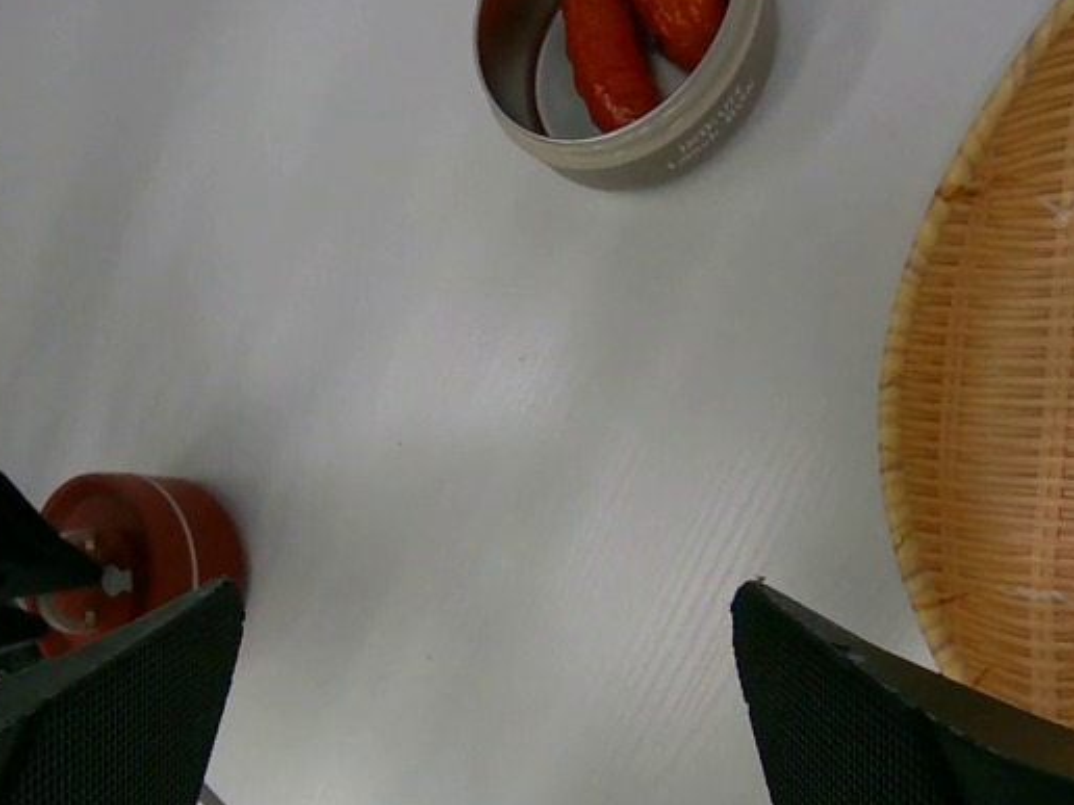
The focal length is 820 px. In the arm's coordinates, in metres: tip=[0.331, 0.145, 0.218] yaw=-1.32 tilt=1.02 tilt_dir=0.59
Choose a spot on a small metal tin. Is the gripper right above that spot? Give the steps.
Small metal tin: pixel (540, 113)
Going straight down, the gripper lands at: (727, 562)
Gap right in the image ≈ -0.077 m
Gap up in the image ≈ 0.199 m
Image right, in the arm's axes = (cos(yaw), sin(yaw)) = (cos(-1.32), sin(-1.32)) = (0.248, -0.969)
Image up, in the arm's axes = (-sin(yaw), cos(yaw)) = (0.969, 0.248)
Move = gap right × image right + gap up × image up = -0.077 × (0.248, -0.969) + 0.199 × (0.969, 0.248) = (0.174, 0.124) m
New position = tip + move = (0.331, 0.145) + (0.174, 0.124) = (0.505, 0.269) m
Length of the move = √(0.174² + 0.124²) = 0.214 m
Lined up (within 0.02 m)? 0.214 ≥ 0.02, so no
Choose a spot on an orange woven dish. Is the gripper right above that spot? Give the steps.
Orange woven dish: pixel (1027, 346)
Going straight down, the gripper lands at: (727, 562)
Gap right in the image ≈ 0.105 m
Gap up in the image ≈ 0.075 m
Image right, in the arm's axes = (cos(yaw), sin(yaw)) = (cos(-1.32), sin(-1.32)) = (0.248, -0.969)
Image up, in the arm's axes = (-sin(yaw), cos(yaw)) = (0.969, 0.248)
Move = gap right × image right + gap up × image up = 0.105 × (0.248, -0.969) + 0.075 × (0.969, 0.248) = (0.099, -0.083) m
New position = tip + move = (0.331, 0.145) + (0.099, -0.083) = (0.430, 0.062) m
Length of the move = √(0.099² + (-0.083)²) = 0.129 m
Lined up (within 0.02 m)? 0.129 ≥ 0.02, so no
